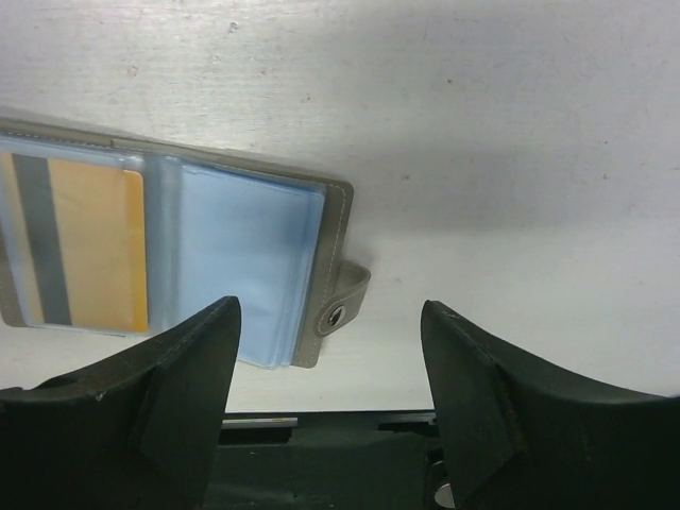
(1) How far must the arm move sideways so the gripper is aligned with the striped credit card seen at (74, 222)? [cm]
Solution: 11.2 to the left
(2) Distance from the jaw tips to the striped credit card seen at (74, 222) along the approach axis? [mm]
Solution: 45
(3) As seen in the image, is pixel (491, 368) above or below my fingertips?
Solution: Below
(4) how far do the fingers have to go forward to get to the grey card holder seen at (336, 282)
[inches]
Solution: 1.4
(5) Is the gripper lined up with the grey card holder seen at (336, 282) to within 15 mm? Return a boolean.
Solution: False
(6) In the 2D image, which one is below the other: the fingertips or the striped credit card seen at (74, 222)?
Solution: The fingertips
